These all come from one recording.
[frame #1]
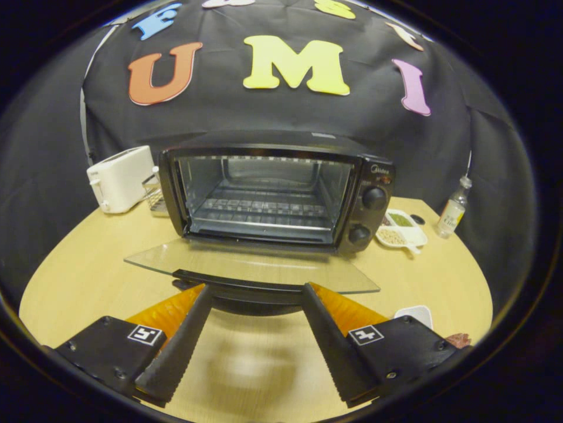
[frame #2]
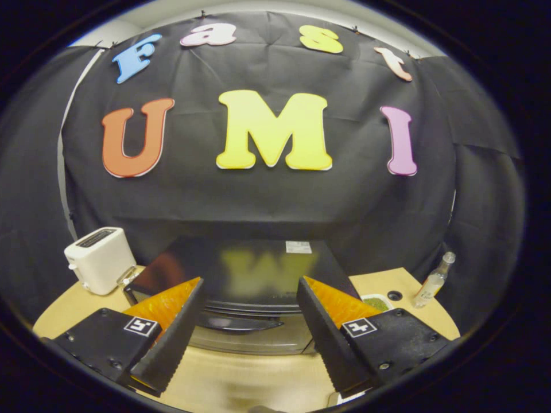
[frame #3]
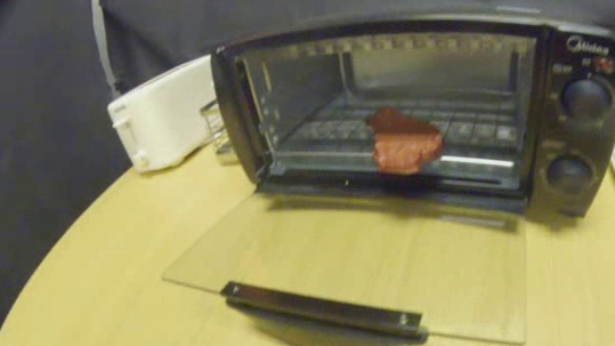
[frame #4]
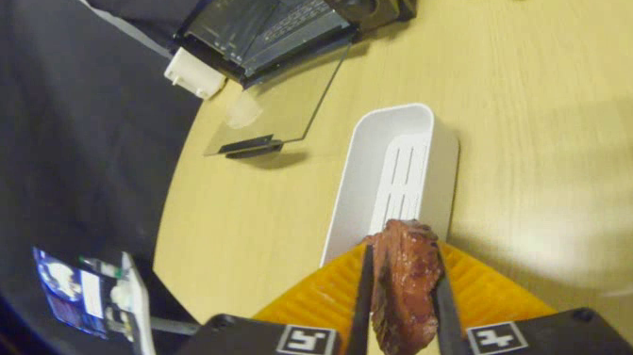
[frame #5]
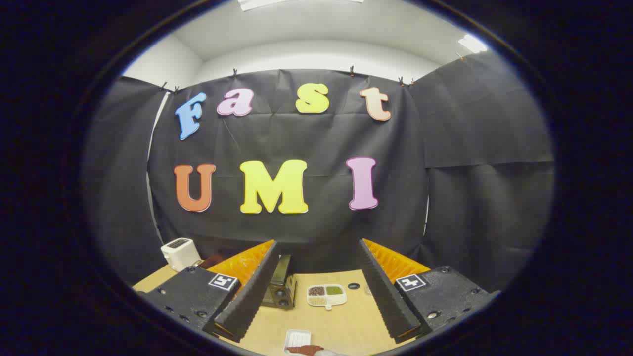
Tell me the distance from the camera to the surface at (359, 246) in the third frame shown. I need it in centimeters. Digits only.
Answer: 32
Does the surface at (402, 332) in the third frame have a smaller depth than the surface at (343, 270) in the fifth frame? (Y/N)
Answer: Y
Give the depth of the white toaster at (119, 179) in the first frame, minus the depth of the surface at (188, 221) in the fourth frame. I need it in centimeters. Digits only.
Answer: -23
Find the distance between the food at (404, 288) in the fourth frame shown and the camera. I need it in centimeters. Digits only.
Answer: 11
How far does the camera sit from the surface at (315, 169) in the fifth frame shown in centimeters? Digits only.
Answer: 82
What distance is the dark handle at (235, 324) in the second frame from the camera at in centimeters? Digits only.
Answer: 17
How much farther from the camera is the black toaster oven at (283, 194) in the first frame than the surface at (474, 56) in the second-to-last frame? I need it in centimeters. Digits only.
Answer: 22
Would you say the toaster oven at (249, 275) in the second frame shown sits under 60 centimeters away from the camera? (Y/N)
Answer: Y
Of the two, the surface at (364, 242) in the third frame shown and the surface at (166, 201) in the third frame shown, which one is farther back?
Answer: surface at (166, 201) in the third frame shown
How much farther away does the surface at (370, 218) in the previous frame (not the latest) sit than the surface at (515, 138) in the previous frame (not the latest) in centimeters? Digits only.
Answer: 6
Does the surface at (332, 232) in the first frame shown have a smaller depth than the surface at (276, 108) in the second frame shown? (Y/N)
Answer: Y
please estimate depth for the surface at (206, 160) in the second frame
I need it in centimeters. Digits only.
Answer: 53
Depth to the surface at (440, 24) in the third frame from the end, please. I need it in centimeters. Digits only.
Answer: 25
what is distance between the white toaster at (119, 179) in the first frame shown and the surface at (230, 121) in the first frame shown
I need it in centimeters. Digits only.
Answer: 41
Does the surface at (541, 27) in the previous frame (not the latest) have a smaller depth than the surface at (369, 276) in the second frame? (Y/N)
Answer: Y
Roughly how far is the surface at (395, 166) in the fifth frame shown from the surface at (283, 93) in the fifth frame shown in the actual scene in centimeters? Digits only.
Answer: 82
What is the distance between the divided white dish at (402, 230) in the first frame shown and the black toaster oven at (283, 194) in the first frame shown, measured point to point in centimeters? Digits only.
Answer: 32
